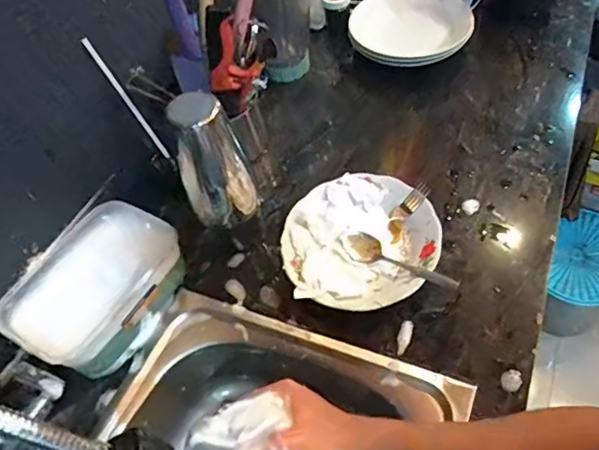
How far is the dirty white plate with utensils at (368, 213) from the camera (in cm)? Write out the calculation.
Opposite edges: (279, 242), (442, 242)
True size ≈ 22.1 cm
Apparent size = 442 - 279 = 163 px
Focal length ≈ 520 px
Depth = focal length · true size / apparent size = 520 · 22.1 / 163 = 70.5 cm
